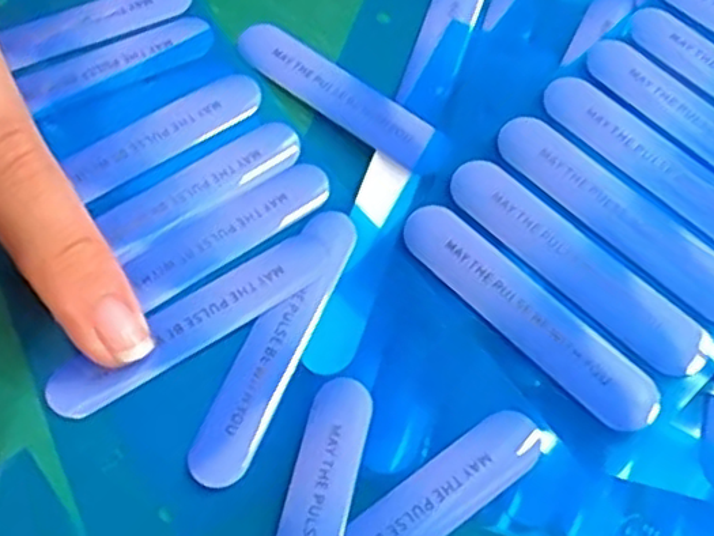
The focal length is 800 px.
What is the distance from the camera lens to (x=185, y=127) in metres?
0.154

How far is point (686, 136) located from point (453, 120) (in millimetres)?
42

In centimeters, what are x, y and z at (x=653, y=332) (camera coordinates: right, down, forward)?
(4.7, 1.0, 12.6)

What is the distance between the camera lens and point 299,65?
0.528 feet

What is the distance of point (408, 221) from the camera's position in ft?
0.469

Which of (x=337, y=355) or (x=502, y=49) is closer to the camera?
(x=337, y=355)

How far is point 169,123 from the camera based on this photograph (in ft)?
0.505

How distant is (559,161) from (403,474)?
60mm

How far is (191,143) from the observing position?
154 millimetres

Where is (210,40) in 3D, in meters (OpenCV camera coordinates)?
(-0.030, -0.046, 0.166)

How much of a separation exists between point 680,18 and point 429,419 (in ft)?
0.300

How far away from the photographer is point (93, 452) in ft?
0.433

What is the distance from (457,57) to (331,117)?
0.095 feet

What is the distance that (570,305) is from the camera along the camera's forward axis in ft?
0.430

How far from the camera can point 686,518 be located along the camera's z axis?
0.120 m

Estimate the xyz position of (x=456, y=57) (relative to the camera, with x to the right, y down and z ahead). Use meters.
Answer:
(0.020, -0.043, 0.162)

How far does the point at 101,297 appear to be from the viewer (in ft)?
0.436

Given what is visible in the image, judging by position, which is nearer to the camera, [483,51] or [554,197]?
[554,197]

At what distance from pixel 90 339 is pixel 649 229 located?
0.309ft
